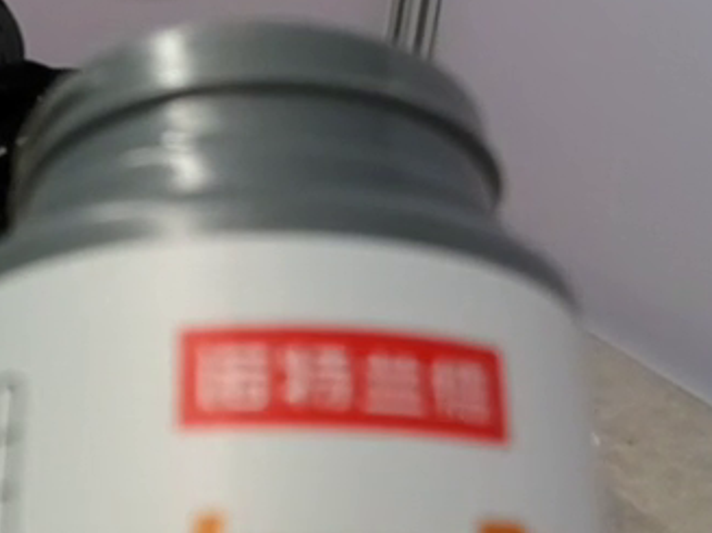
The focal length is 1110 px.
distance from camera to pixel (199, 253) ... 0.06 meters
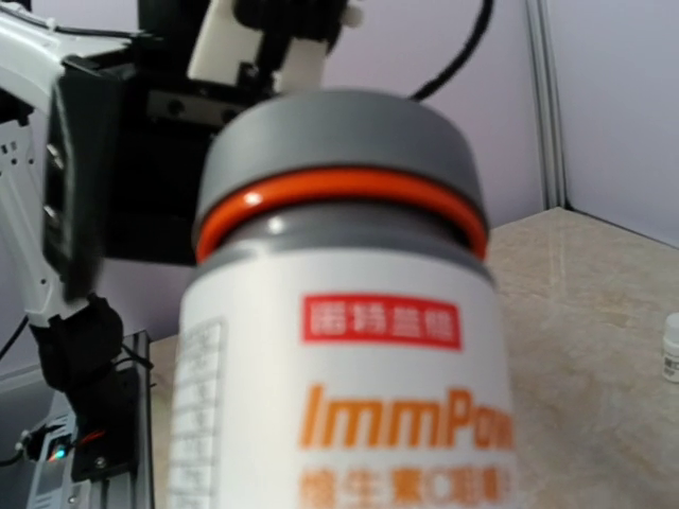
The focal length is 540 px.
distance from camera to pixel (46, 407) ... 0.63 meters
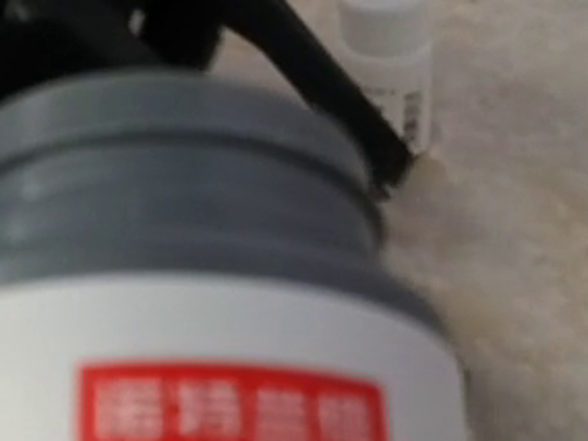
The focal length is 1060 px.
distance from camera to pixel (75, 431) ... 0.06 meters
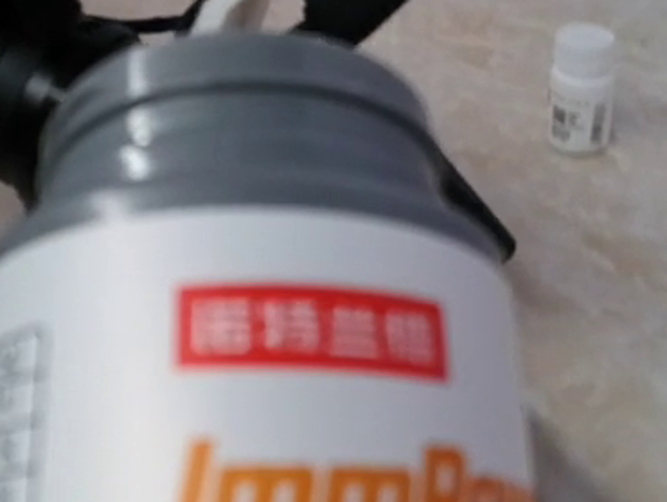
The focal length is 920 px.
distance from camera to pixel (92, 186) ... 0.07 meters
